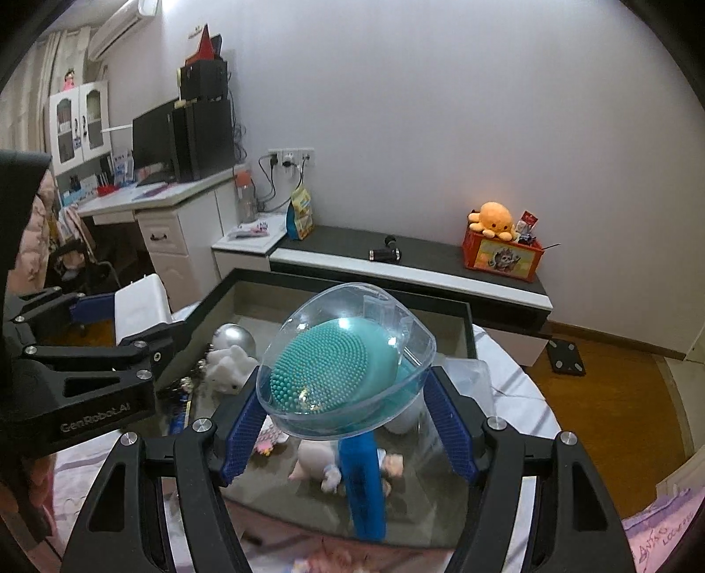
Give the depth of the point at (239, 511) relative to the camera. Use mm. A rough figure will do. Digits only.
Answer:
119
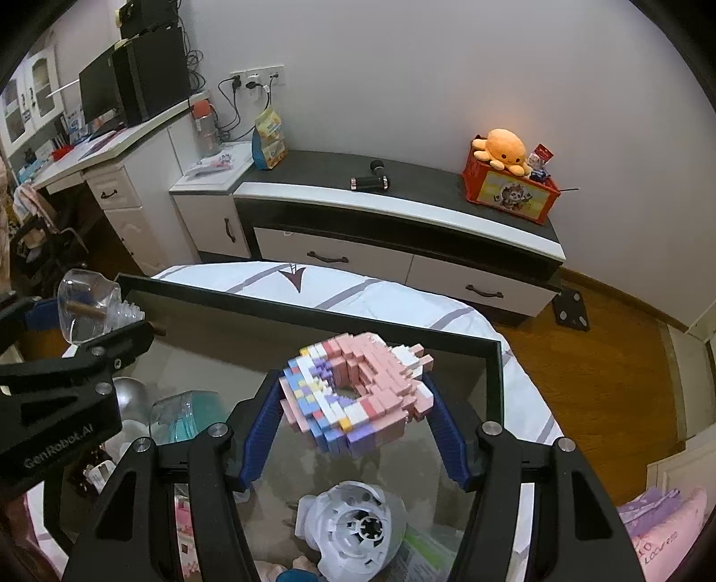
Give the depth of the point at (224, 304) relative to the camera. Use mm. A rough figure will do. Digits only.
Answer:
161
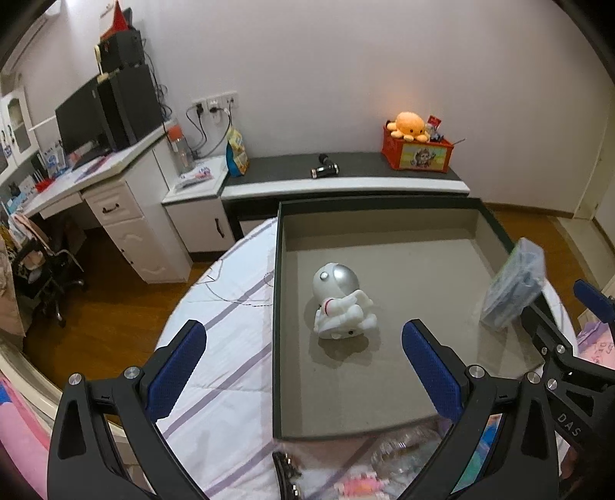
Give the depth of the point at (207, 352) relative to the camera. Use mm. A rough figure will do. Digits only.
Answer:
204
